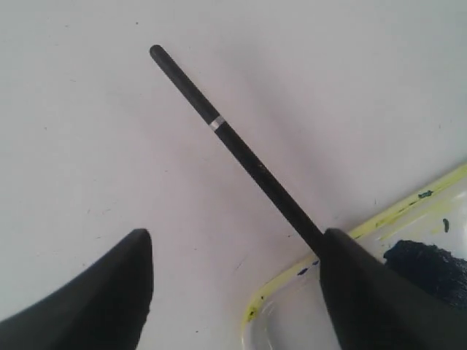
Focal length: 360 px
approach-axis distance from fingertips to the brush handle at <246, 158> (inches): 4
